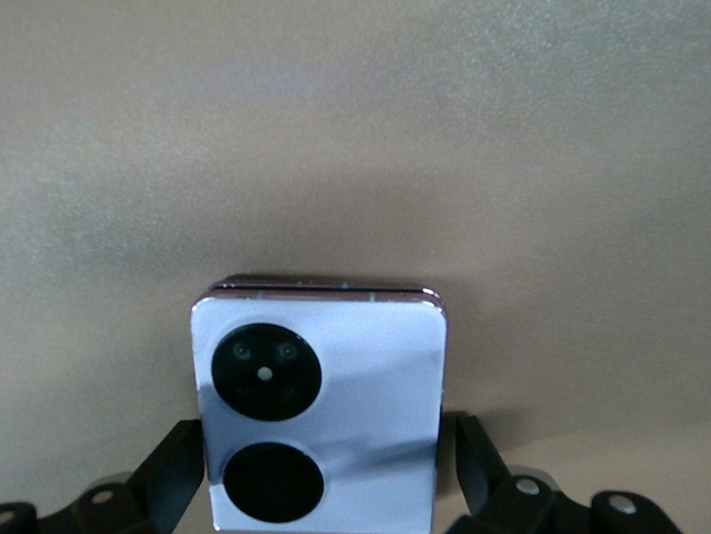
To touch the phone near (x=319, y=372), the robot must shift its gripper 0.0 in left, 1.4 in up and 1.5 in back.
